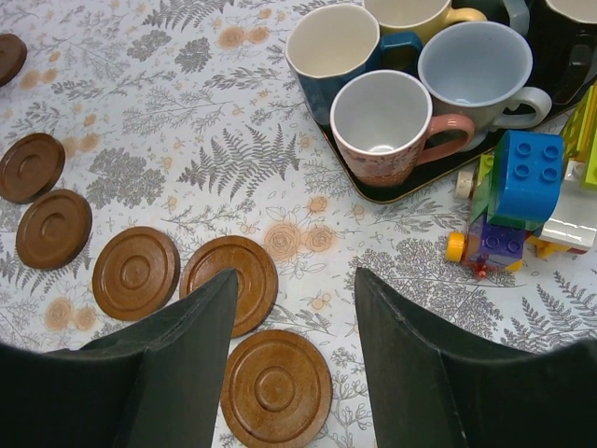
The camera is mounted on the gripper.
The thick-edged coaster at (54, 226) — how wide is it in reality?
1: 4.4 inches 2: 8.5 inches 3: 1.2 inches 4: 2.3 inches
1

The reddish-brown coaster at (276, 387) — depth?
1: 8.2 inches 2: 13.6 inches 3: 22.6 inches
2

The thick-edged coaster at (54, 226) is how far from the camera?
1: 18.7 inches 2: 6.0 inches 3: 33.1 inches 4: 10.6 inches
1

